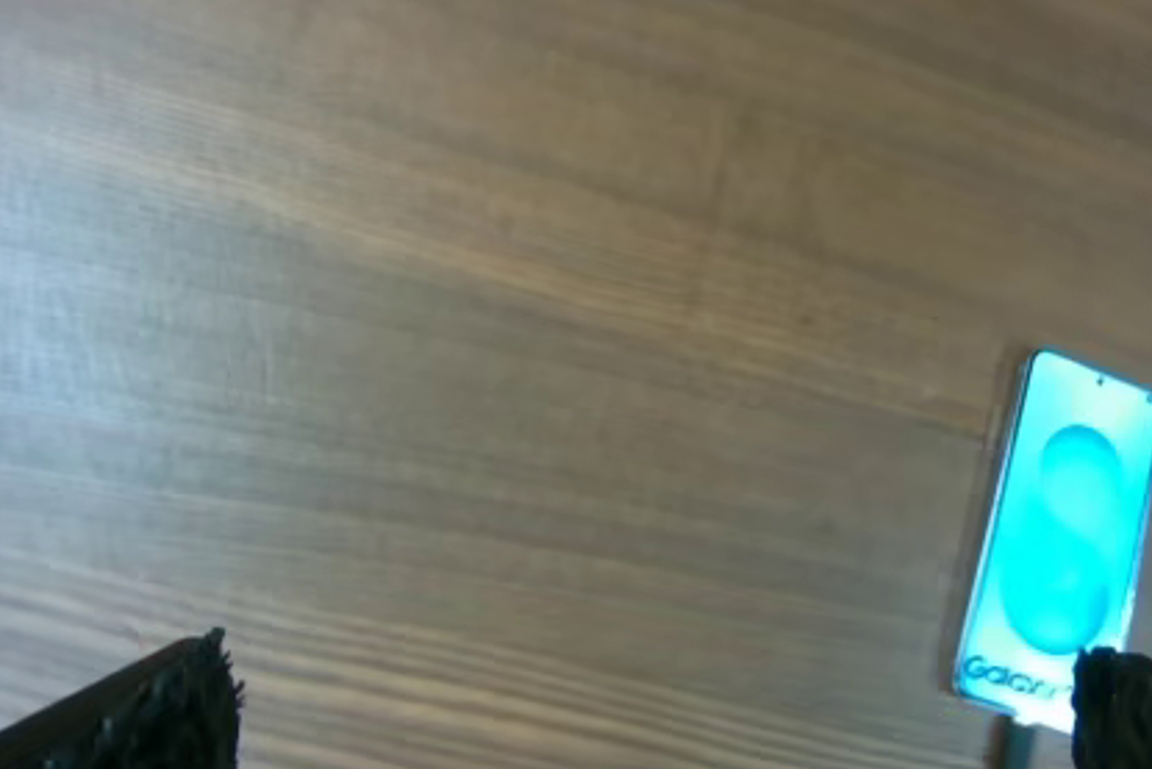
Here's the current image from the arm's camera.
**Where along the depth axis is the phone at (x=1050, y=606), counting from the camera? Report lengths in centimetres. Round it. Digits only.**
36

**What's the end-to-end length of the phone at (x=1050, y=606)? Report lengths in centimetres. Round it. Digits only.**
15

